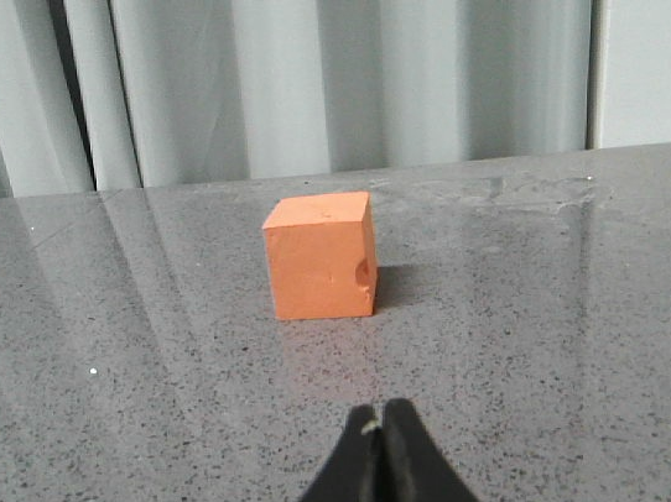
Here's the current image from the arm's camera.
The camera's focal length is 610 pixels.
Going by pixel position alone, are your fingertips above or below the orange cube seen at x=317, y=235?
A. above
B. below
B.
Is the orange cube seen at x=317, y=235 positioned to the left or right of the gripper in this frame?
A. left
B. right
A.
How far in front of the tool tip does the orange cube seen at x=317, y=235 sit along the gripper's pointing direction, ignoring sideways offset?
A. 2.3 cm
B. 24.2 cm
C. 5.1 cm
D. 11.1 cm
B.
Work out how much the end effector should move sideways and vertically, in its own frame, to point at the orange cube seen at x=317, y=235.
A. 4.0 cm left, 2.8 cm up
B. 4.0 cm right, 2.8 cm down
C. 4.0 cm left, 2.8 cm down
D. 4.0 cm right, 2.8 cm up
C.
